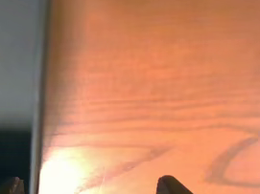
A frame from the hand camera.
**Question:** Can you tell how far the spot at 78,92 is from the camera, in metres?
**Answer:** 0.256 metres

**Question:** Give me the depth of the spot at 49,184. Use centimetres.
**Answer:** 26.5 centimetres

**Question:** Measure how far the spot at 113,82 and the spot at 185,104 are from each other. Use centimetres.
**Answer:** 6.7 centimetres

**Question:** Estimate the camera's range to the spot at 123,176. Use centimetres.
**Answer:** 28.0 centimetres

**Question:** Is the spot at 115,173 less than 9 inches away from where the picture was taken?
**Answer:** no

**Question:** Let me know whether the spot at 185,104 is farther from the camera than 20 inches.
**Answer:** no

